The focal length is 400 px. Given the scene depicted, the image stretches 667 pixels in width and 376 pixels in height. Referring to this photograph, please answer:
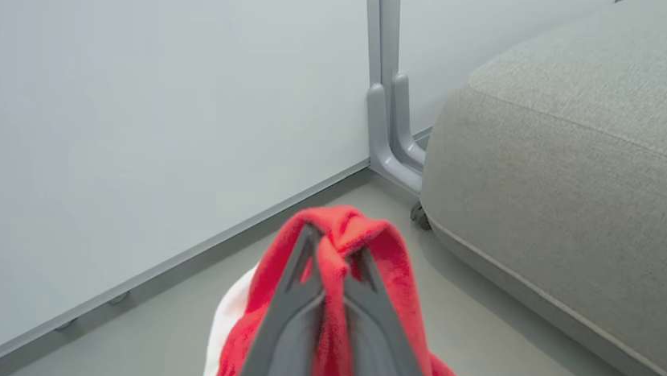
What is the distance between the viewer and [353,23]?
2.238 ft

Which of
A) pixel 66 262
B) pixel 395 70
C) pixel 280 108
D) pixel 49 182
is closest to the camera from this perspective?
pixel 49 182

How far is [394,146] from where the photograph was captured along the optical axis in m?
0.862

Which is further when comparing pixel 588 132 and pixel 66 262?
pixel 66 262

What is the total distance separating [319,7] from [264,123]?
0.200 metres

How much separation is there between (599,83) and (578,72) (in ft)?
0.101

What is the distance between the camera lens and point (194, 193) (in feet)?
2.057

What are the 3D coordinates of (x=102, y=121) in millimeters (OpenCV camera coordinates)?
(-299, -86, 498)

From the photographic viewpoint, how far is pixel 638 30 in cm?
52.8

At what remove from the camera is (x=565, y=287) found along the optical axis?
465mm

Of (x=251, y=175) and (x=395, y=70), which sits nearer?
(x=251, y=175)

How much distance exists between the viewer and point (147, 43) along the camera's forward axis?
19.47 inches

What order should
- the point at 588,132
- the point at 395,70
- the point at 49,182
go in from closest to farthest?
the point at 588,132 → the point at 49,182 → the point at 395,70

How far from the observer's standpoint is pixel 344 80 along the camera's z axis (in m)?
0.721

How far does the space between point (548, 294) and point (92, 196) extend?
0.620 meters

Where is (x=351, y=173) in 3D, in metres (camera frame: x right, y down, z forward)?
(0.039, -0.031, 0.846)

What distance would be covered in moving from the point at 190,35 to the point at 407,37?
424 mm

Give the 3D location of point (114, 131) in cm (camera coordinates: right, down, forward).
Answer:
(-29.1, -7.6, 51.2)

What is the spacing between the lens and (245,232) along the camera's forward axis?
2.610 feet

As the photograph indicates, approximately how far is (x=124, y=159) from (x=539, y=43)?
594mm

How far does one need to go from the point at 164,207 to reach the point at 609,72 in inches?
24.26

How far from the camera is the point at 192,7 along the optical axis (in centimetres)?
51.3

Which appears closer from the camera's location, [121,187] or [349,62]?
[121,187]
